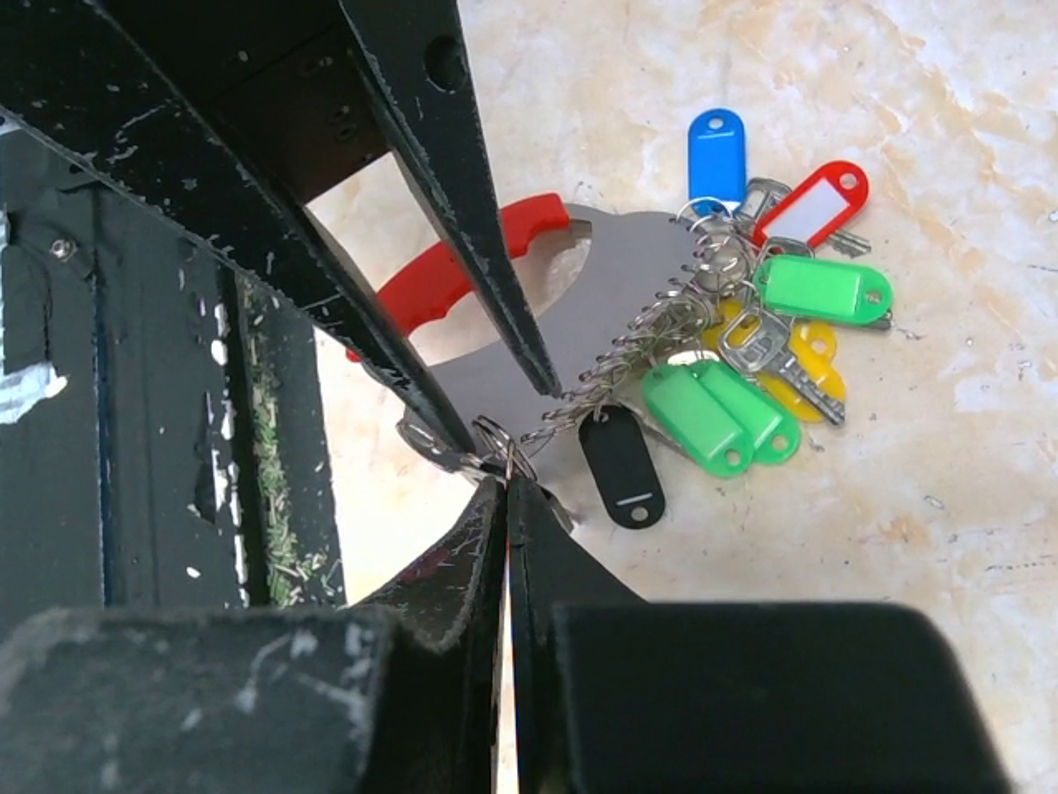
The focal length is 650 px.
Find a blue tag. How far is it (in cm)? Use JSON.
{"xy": [718, 133], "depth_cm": 25.9}
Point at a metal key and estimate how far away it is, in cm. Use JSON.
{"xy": [762, 351], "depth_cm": 23.6}
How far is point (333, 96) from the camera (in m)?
0.14
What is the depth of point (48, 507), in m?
0.28
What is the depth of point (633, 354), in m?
0.21
